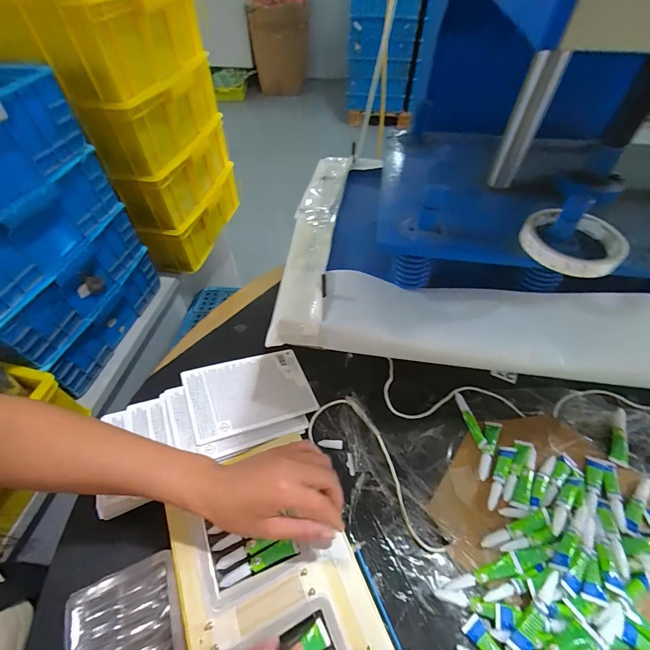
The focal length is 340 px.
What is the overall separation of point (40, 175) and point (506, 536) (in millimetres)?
833

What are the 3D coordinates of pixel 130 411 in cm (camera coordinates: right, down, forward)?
(-25.4, 11.3, 43.8)

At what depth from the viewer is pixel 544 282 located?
381mm

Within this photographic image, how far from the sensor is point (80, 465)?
0.29 meters

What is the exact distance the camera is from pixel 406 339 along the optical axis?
374mm

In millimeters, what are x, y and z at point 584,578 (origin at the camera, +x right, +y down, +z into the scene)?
(265, 258, 342)

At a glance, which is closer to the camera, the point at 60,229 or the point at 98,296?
the point at 60,229

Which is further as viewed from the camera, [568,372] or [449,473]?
[449,473]

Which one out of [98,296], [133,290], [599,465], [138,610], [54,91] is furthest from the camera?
[133,290]

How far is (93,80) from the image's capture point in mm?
595

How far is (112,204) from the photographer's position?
2.289ft

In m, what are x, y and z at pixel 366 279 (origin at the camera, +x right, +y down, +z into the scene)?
(0.049, -0.052, 0.389)

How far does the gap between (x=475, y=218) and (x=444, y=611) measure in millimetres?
419

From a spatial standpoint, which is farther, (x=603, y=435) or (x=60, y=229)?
(x=60, y=229)

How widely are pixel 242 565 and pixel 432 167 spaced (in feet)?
1.72

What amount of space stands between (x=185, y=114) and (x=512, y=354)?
0.81 m

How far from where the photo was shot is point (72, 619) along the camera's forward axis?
1.085 ft

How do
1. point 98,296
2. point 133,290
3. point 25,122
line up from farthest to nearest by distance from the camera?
point 133,290 > point 98,296 > point 25,122

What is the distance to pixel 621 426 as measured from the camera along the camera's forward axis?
454 millimetres

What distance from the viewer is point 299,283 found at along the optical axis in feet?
1.37

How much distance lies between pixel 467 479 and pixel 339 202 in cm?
41.7

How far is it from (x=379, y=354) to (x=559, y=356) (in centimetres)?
18.7

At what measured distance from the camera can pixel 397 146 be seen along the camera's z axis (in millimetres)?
496
